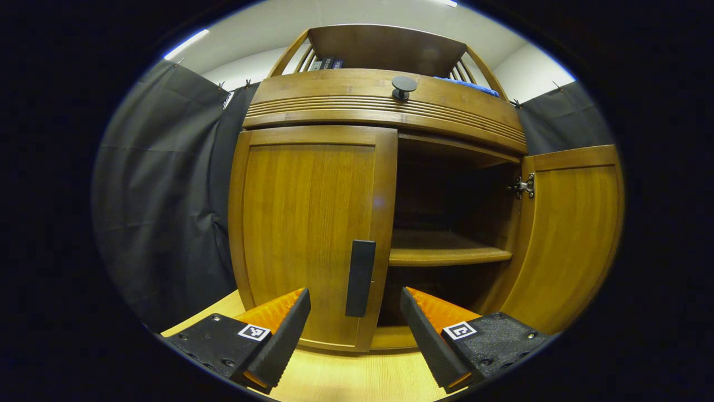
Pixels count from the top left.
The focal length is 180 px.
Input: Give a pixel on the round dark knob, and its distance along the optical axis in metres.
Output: (403, 86), 0.19 meters
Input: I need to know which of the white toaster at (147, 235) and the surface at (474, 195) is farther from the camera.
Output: This photo doesn't show any white toaster.
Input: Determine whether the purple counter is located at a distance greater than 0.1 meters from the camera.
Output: I can't spot any purple counter.
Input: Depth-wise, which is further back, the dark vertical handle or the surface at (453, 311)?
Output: the dark vertical handle
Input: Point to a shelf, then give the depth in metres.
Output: (446, 254), 0.27 meters
